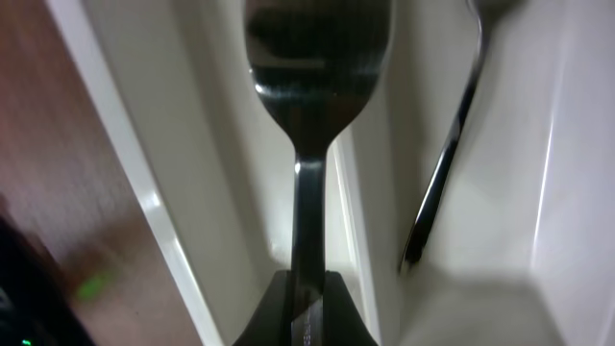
Query: i need the depth for the spot at (469, 31)
Result: Maybe 13.7 cm.
Query: i need the depth for the spot at (599, 105)
Result: Maybe 13.6 cm.
Query: i need the depth for the spot at (485, 126)
Result: Maybe 15.3 cm.
Query: i need the depth for the spot at (133, 161)
Result: Maybe 15.5 cm.
Query: i need the depth for the spot at (584, 202)
Result: Maybe 15.5 cm.
Query: i need the depth for the spot at (353, 279)
Result: Maybe 21.2 cm.
Query: In three-dimensional space, how far apart are the spot at (599, 105) and the spot at (353, 279)?
Result: It comes to 16.0 cm.
